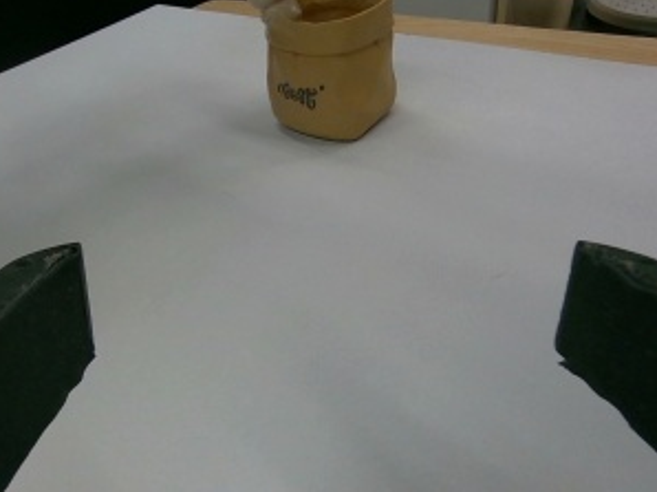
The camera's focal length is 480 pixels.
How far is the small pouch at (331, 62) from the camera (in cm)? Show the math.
Real span ≈ 7.4 cm
Edge pixels: (270, 62), (391, 62)
Span in pixels = 391 − 270 = 121 px
Distance = focal length × real span / span in pixels = 480 × 7.4 / 121 = 29.4 cm
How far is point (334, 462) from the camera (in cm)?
15.6
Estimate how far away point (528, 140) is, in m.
0.271
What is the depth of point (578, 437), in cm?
14.7
